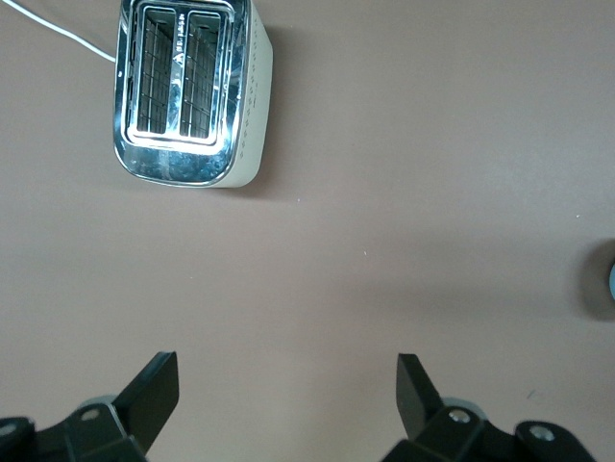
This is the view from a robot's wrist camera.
Prompt: Can you measure the spot at (578, 21) to the spot at (234, 271) in inches? No need to be exact.
Response: About 26 inches apart.

Prompt: Pick the farther one: the spot at (578, 21) or the spot at (45, 222).
Response: The spot at (45, 222) sits farther back.

Prompt: What distance separates the spot at (128, 297) from the spot at (334, 214) in inches? No need to be exact.
Response: Approximately 15 inches.

